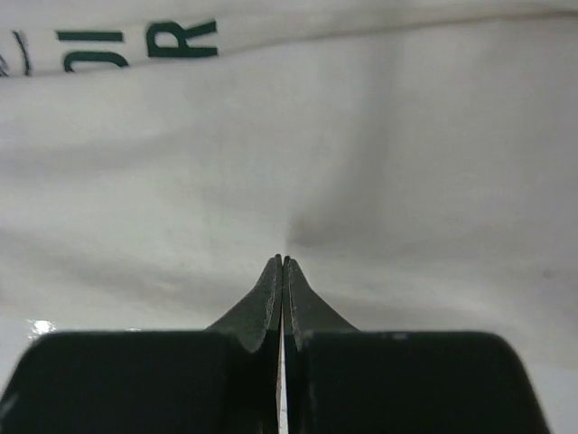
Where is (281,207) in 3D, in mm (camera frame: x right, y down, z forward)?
(-3, -5, 158)

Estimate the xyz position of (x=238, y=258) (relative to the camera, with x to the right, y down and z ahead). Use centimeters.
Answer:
(-2.4, 2.0, 17.2)

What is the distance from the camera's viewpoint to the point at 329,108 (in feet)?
0.456

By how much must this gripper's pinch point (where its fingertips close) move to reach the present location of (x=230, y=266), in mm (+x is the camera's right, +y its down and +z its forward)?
(-26, 3, 25)

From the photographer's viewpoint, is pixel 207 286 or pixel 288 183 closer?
pixel 288 183

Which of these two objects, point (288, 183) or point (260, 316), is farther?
point (288, 183)

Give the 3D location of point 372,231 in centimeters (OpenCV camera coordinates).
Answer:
(3.8, 0.6, 15.6)

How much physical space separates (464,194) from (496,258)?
33 millimetres

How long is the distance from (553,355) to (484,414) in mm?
182

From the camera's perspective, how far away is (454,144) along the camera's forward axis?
137 mm

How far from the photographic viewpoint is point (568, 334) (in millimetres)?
161

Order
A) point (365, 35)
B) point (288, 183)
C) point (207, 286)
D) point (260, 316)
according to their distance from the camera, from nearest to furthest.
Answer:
1. point (260, 316)
2. point (365, 35)
3. point (288, 183)
4. point (207, 286)

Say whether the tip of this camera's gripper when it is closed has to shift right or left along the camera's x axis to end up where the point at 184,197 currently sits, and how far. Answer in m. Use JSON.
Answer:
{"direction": "left", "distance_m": 0.046}

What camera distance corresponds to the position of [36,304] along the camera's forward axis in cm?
20.5

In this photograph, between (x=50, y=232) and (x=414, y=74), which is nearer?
(x=414, y=74)

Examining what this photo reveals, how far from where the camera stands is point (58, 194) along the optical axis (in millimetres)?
173

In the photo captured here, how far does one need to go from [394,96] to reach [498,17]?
0.041 m

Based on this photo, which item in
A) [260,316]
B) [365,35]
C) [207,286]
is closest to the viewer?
[260,316]

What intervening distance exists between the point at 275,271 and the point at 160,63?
0.096 metres

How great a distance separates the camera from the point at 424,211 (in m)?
0.149

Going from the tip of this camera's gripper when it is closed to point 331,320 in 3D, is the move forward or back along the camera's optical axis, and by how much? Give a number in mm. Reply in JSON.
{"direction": "back", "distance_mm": 65}

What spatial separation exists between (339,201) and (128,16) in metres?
0.112

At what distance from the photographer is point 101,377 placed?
3.2cm

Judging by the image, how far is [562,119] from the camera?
0.128 meters

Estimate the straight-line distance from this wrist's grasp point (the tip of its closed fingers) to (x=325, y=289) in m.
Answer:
0.034

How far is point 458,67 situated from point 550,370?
0.151 meters

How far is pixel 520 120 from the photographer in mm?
130
